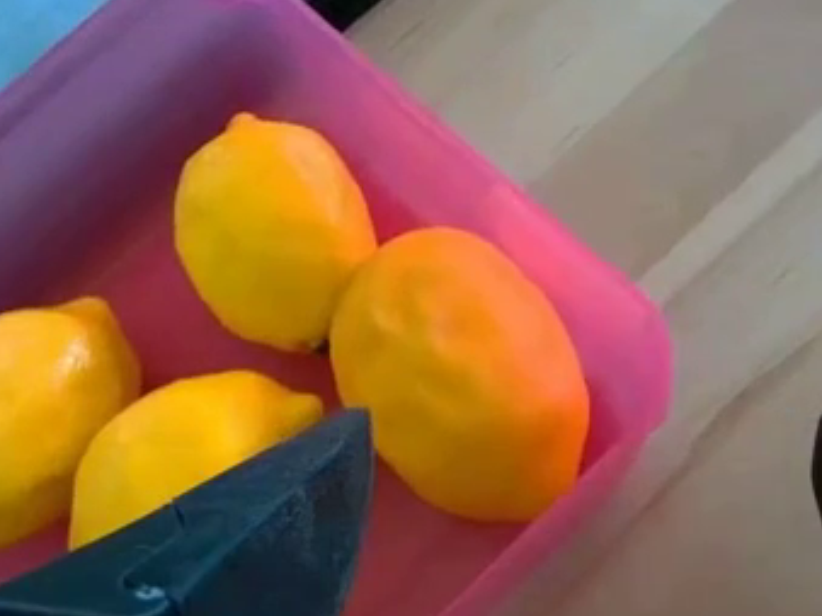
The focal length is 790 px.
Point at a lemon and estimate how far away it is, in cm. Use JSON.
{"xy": [209, 418], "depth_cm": 18.6}
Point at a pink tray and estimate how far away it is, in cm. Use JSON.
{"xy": [20, 221], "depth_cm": 23.4}
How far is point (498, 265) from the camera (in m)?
0.181
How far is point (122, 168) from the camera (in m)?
0.243
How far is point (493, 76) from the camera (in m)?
0.261
